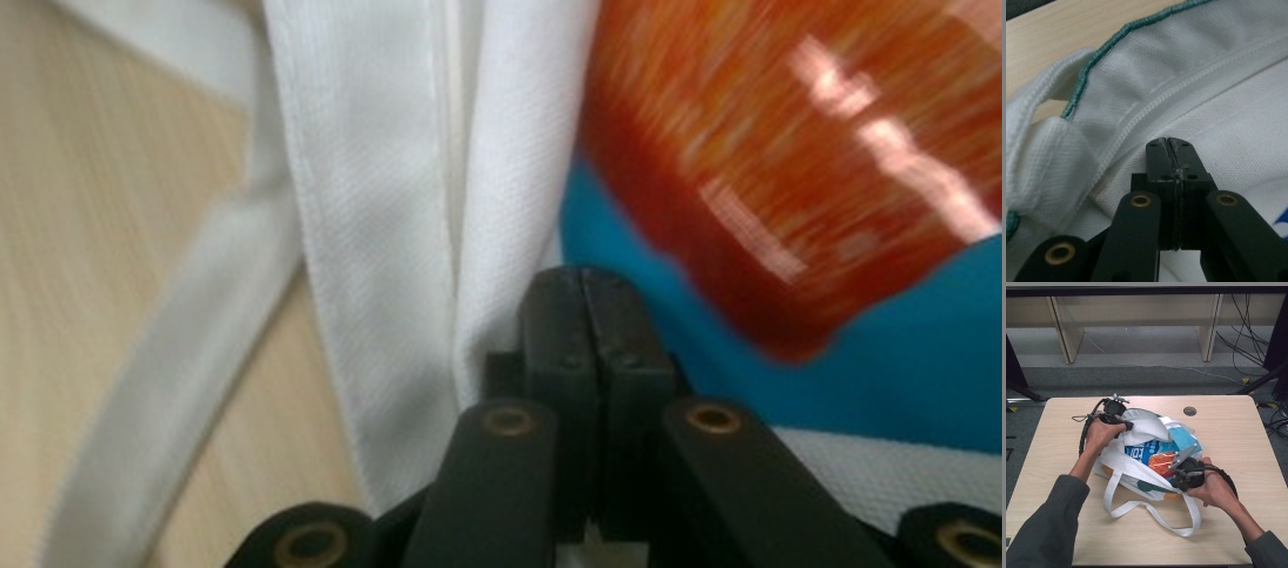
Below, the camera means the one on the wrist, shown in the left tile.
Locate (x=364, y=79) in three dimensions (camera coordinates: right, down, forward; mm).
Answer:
(-22, -33, 100)

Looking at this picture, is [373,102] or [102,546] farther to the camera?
[102,546]

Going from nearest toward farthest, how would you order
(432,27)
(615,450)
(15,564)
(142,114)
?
(615,450), (432,27), (15,564), (142,114)

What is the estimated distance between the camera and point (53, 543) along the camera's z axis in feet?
0.472

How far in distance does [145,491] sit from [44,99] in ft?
0.358

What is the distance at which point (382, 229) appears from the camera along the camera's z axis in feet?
0.362

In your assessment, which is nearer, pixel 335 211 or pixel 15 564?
pixel 335 211

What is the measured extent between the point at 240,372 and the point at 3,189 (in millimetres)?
82

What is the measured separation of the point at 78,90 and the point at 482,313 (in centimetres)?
14.5

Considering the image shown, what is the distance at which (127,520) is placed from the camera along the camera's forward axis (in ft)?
0.475

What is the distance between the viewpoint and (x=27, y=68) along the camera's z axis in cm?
17.3

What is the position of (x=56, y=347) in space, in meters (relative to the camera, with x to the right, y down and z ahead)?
(-0.109, 0.015, 0.154)

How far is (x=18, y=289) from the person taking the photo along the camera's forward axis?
15.8cm

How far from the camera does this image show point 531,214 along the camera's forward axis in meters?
0.095

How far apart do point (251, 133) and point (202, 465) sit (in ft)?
0.277

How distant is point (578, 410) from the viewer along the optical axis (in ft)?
0.252

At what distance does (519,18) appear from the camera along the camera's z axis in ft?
0.287

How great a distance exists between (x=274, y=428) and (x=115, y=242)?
0.209 feet

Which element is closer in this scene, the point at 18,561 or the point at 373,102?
the point at 373,102

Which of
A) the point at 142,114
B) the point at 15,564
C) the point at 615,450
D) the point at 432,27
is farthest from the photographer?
the point at 142,114

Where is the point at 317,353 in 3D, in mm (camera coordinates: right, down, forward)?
(-44, 17, 153)

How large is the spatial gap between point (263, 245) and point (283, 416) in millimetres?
43

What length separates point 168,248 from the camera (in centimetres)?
16.0
